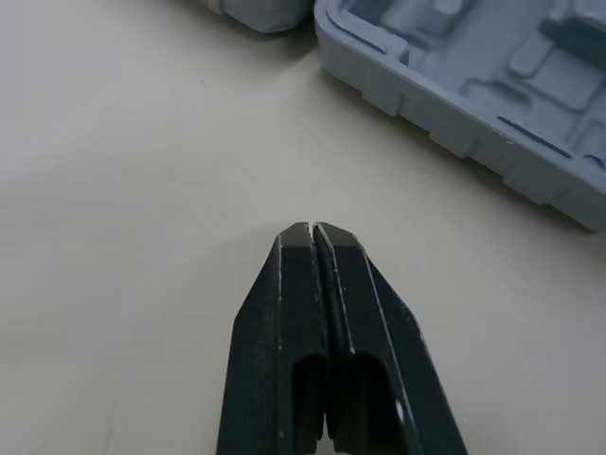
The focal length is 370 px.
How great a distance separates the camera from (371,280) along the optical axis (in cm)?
6.7

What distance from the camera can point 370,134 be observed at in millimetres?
131

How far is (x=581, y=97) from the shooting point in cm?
12.6

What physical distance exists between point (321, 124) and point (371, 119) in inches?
0.71

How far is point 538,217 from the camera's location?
0.12 m

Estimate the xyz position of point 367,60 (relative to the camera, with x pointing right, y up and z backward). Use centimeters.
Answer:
(2.1, 5.4, -12.1)

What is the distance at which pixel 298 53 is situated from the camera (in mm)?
147

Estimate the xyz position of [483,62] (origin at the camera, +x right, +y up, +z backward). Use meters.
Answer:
(0.065, 0.060, -0.133)

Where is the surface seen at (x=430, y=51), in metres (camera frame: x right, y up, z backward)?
(0.046, 0.065, -0.136)

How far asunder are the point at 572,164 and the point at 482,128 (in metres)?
0.03

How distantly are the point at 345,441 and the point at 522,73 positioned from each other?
132 millimetres

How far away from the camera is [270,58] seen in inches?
5.78

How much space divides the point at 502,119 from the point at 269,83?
83mm

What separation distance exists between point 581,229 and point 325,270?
9.6cm

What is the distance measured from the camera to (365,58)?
0.12 meters

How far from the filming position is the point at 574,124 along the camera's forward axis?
4.80 inches

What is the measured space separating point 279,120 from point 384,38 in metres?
0.04

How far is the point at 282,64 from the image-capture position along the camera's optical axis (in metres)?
0.14

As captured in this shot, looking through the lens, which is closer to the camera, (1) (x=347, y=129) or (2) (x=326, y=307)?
(2) (x=326, y=307)

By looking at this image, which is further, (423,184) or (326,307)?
(423,184)
